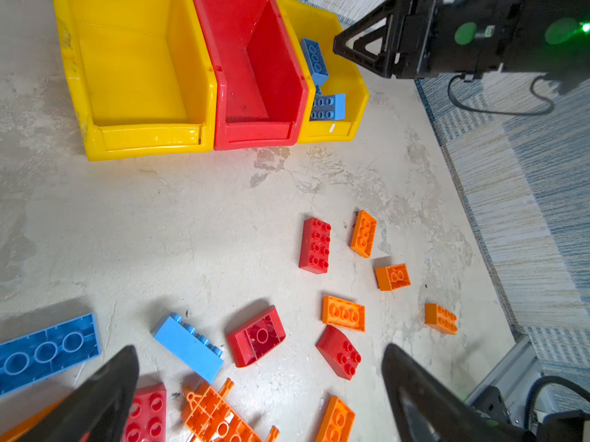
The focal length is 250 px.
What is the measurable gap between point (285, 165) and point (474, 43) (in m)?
0.220

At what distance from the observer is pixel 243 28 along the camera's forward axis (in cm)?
33.3

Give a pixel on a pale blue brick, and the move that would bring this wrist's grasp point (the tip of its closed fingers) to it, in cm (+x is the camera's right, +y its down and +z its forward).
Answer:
[187,348], offset (-7.9, 5.4, 10.7)

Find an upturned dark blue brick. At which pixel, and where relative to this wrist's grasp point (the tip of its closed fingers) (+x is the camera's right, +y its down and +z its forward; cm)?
(40, 352), offset (-17.1, 4.2, 6.1)

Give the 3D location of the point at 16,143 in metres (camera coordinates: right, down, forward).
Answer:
(-0.248, -0.064, 0.185)

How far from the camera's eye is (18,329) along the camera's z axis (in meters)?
0.164

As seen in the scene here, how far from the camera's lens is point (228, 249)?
0.903 ft

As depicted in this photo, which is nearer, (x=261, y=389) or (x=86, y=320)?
(x=86, y=320)

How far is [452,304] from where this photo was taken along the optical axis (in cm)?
49.4

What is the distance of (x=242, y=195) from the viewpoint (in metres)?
0.302

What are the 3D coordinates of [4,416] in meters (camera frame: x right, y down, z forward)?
(-0.206, 0.131, 0.151)

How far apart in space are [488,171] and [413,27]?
510 millimetres

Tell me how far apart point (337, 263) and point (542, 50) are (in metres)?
0.269

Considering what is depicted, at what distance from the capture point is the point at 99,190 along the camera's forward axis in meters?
0.214

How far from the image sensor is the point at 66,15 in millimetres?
164

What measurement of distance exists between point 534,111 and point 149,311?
2.468 ft

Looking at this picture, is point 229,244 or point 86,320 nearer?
point 86,320

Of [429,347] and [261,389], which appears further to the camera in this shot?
[429,347]

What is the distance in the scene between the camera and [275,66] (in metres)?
0.326
